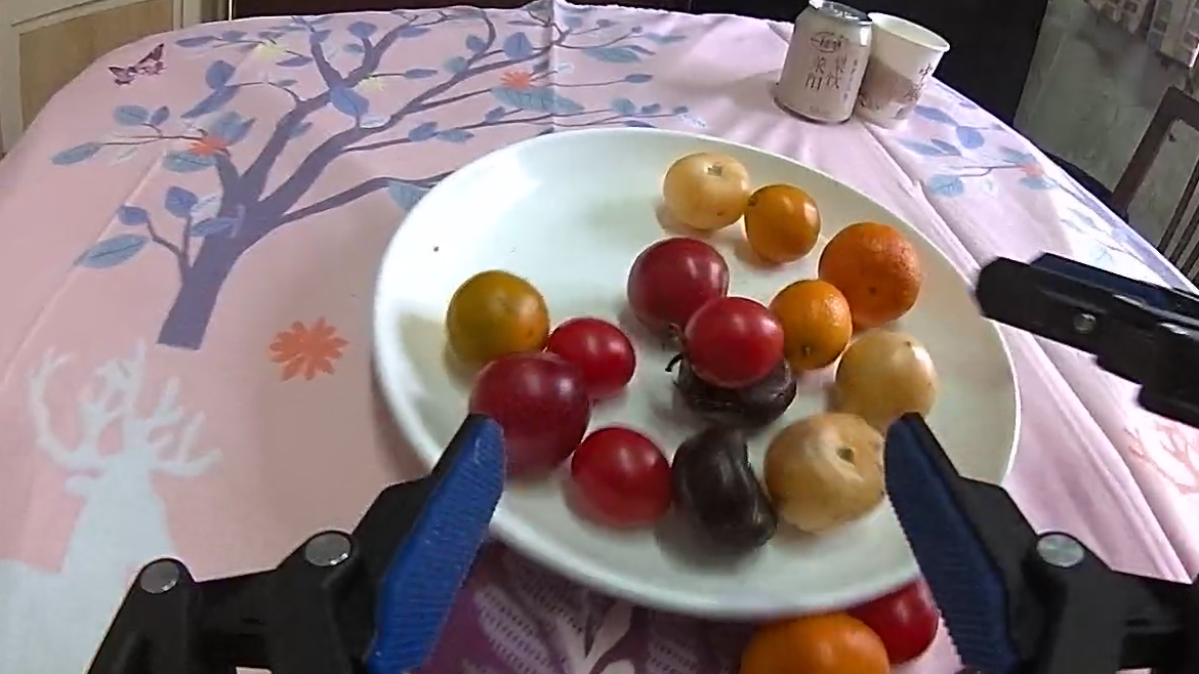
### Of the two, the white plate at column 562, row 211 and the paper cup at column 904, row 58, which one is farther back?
paper cup

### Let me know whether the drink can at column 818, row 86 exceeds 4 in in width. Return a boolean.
false

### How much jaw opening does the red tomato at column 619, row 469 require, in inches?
1.1

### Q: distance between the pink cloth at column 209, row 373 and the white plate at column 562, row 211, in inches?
7.1

